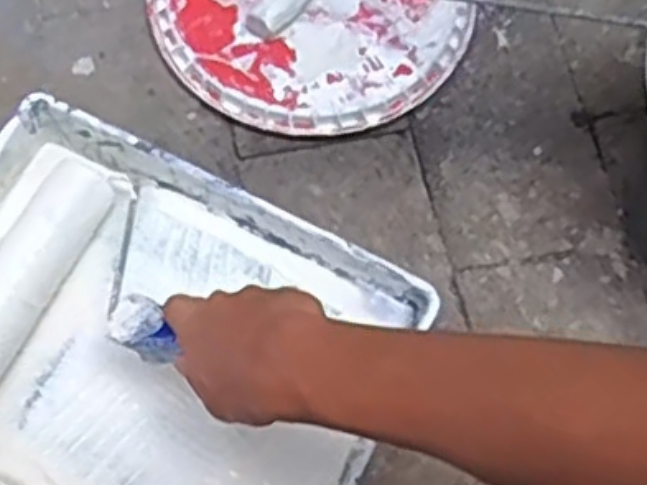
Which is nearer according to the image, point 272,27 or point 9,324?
point 9,324

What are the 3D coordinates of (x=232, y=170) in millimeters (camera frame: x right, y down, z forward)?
(-77, -61, 826)

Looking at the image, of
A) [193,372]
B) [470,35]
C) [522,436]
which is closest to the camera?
[522,436]

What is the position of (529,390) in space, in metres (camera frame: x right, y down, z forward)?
(0.077, 0.056, 0.373)

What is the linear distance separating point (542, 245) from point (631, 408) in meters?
0.48

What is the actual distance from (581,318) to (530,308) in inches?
1.60

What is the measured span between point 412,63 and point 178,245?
0.26 metres

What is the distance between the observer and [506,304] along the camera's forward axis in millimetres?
795

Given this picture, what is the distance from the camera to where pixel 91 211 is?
29.96 inches

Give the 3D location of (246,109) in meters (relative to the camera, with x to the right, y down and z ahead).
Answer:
(-0.067, -0.115, 0.845)

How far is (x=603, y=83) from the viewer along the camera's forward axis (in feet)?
2.90

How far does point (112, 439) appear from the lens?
70.1 centimetres

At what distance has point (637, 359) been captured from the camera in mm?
361

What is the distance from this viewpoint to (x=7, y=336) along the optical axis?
2.349 ft

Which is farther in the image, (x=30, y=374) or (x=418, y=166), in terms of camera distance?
(x=418, y=166)

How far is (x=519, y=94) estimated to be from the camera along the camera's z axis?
2.866 ft

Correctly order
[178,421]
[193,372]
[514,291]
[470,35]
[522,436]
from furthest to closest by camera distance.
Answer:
1. [470,35]
2. [514,291]
3. [178,421]
4. [193,372]
5. [522,436]

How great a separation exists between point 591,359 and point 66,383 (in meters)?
0.46

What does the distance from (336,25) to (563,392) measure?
56.7cm

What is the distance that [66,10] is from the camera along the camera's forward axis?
0.88 m

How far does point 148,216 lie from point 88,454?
0.19 meters

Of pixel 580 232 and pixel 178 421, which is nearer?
pixel 178 421

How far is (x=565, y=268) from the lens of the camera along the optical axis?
31.88 inches
